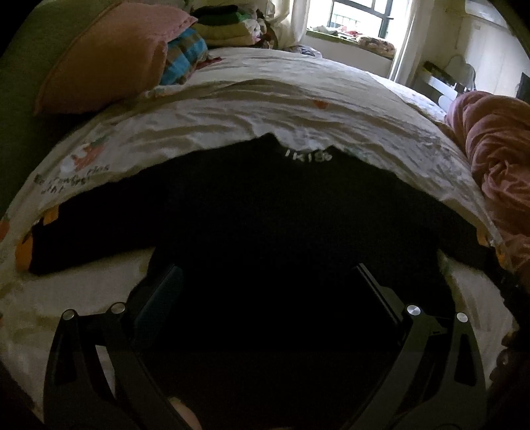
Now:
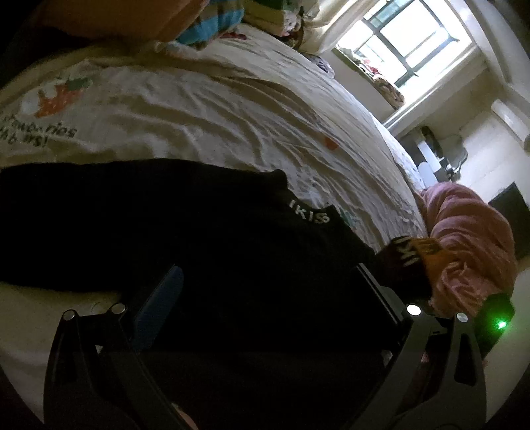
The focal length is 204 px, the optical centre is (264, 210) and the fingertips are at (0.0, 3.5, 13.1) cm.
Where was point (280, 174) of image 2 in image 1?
[268, 135]
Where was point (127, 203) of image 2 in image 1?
[154, 188]
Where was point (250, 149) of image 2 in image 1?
[243, 131]
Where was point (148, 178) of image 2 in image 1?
[167, 170]
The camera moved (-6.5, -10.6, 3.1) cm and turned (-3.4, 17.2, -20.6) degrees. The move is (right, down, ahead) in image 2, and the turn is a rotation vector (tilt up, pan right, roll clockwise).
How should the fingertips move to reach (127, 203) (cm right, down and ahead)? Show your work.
Match in image 1: (154, 188)
Lens distortion: too large to triangulate
Depth by eye ≈ 17.4 cm
Right of the camera ≈ -14.0 cm
Down from the camera ≈ -0.7 cm
From the fingertips = (right, down, depth) - fingertips = (-14.0, -0.7, 17.4) - (0.0, 3.5, 13.1) = (-14.0, -4.2, 4.3) cm
Between the fingers? no
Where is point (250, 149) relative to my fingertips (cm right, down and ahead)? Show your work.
Match in image 1: (243, 131)
Lens distortion: too large to triangulate
Depth by eye ≈ 32.4 cm
Right of the camera ≈ -2.3 cm
Down from the camera ≈ -10.0 cm
From the fingertips = (right, down, depth) - fingertips = (-2.3, -10.0, 32.4) - (0.0, 3.5, 13.1) = (-2.3, -13.5, 19.3) cm
Between the fingers? no
